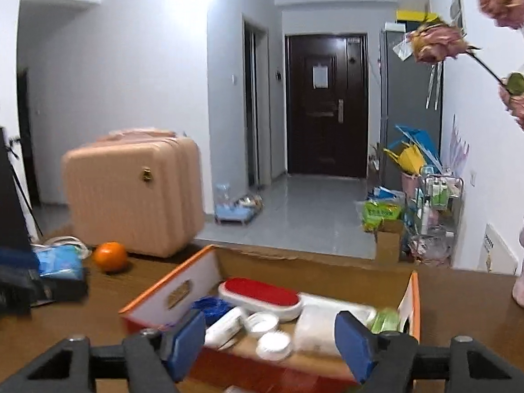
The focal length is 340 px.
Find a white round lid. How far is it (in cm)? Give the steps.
Position in the image: (276, 345)
Edges: (257, 346), (291, 346)
Apparent size = 291 - 257 = 34 px
True size: about 4.2 cm
Distance = focal length * true size / apparent size = 340 * 4.2 / 34 = 42.0 cm
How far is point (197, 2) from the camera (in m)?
2.391
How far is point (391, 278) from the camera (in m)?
0.465
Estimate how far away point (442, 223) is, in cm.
191.7
